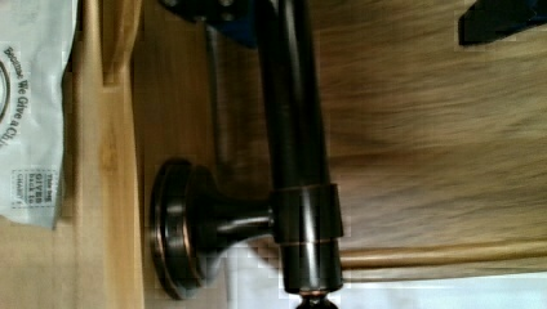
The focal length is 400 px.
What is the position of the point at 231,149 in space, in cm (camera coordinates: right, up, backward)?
(-2.7, 0.0, -22.0)

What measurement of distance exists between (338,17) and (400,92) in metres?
0.054

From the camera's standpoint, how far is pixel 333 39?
0.220 meters

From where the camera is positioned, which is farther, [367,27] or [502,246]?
[367,27]

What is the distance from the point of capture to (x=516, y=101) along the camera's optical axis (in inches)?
7.98

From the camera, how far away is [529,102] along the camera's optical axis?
20.2 cm

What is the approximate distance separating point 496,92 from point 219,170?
150mm

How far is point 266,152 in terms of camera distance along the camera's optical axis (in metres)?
0.218

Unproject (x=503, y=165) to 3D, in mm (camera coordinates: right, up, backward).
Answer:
(113, -8, -201)

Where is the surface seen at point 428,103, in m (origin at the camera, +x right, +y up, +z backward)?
(0.078, 0.024, -0.209)

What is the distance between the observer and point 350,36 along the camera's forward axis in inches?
8.61

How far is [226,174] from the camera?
0.219 m

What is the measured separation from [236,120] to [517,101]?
0.146 m

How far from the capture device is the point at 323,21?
22.2 centimetres

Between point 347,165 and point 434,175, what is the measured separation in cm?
4.4

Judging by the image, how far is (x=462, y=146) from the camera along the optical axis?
0.204 m

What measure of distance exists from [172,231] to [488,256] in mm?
155

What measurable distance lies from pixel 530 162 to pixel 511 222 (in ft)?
0.102

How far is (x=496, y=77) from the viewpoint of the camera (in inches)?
8.08
